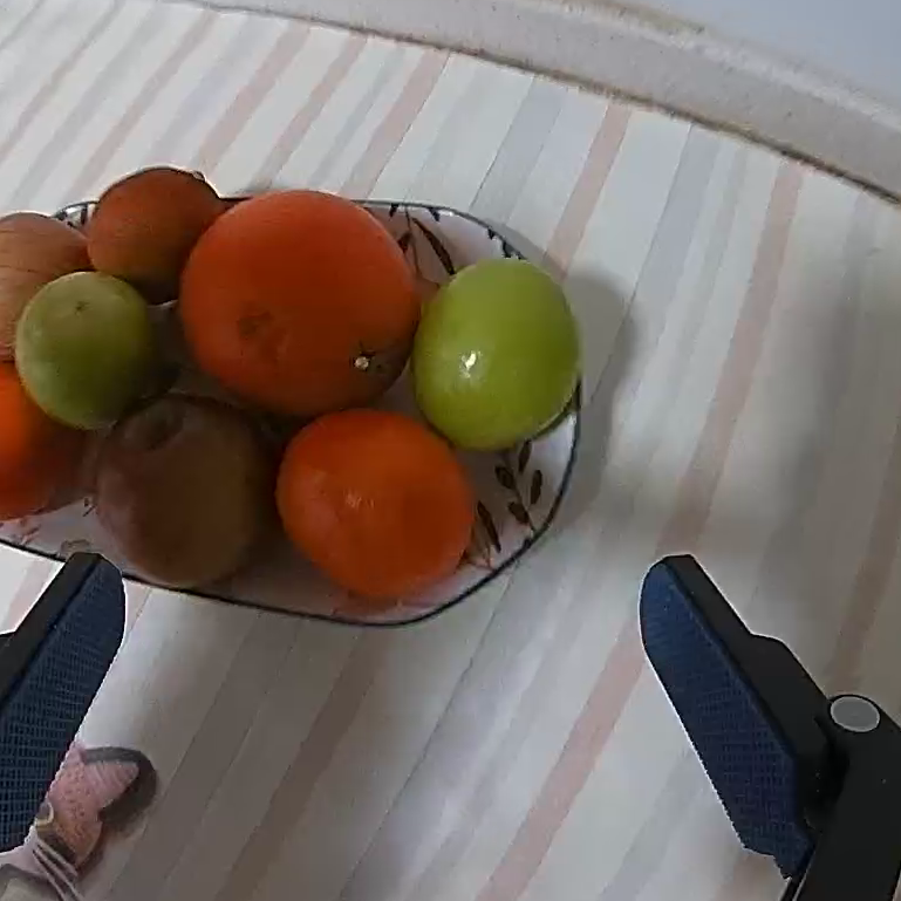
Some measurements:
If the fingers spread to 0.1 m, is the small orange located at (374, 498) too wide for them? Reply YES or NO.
NO
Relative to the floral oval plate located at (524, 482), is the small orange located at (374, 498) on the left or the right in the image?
left
